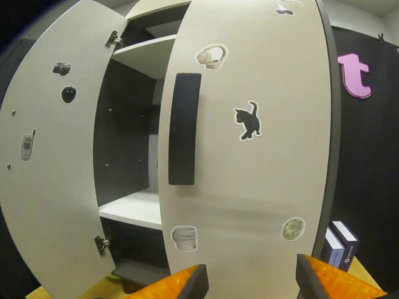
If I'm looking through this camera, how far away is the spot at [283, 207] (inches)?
7.0
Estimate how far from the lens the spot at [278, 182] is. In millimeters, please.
181
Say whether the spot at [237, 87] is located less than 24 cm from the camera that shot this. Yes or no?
Yes
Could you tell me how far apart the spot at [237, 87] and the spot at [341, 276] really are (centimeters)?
20.3
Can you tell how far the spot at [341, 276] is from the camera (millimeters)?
66
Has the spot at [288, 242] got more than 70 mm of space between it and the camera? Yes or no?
Yes
